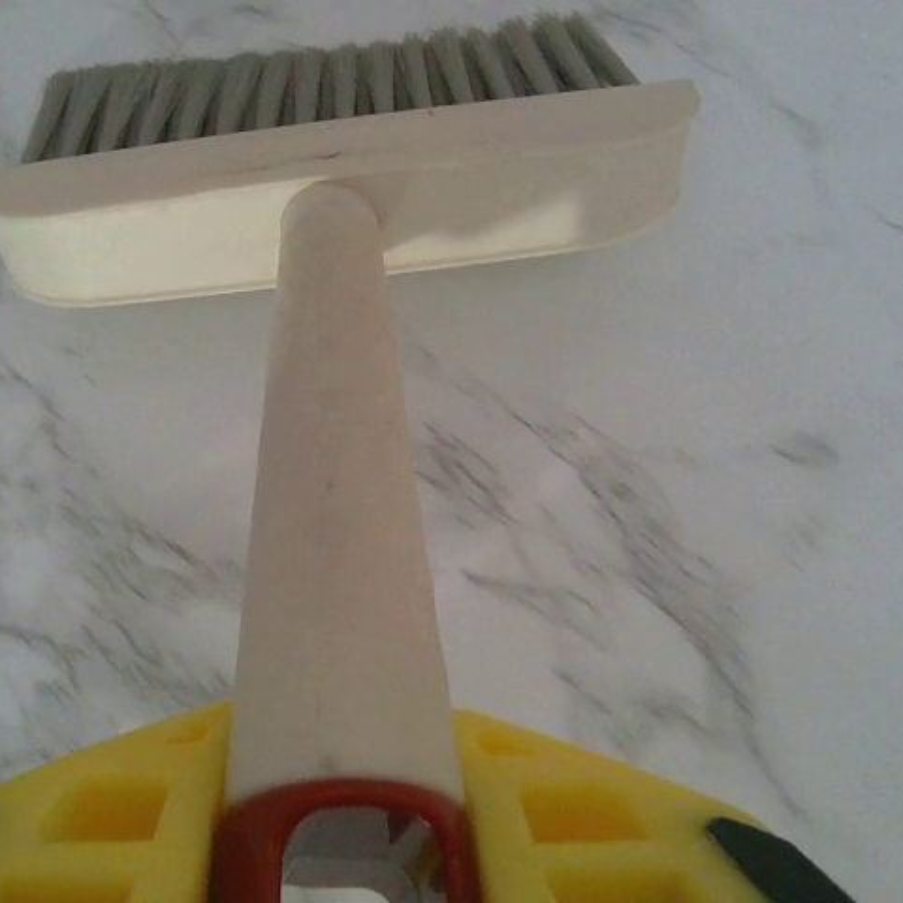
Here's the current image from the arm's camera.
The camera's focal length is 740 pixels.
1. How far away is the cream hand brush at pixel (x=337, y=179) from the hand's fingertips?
0.106m
